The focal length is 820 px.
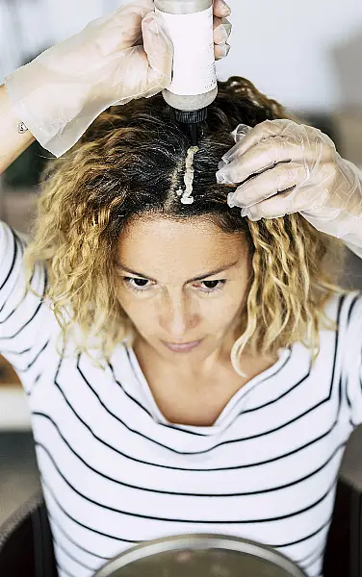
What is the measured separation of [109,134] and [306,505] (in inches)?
22.2

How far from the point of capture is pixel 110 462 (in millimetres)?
1106

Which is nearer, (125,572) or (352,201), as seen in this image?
(352,201)

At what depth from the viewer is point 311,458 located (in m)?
1.11

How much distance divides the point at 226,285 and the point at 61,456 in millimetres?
347

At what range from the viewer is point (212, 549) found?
43.4 inches

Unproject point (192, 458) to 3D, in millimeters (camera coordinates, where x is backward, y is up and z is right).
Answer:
(-1090, -225, 15)

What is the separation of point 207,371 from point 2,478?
16.0 inches

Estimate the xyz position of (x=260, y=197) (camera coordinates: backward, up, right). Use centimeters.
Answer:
(-84, 9, 8)

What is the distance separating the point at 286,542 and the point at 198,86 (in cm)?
65

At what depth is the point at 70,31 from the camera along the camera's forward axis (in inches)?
44.6

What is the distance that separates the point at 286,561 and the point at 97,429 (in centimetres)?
30

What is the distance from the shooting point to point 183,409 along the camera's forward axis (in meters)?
1.13

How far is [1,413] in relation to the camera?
128cm

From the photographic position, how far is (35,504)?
1.23 m

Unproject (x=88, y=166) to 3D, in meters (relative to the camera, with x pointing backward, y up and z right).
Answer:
(-0.95, 0.14, -0.11)

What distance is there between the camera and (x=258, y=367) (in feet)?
3.69

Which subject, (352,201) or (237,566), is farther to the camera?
(237,566)

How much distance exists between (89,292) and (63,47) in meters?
0.32

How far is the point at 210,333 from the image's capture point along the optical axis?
105 cm

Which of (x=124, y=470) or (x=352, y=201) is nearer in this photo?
(x=352, y=201)
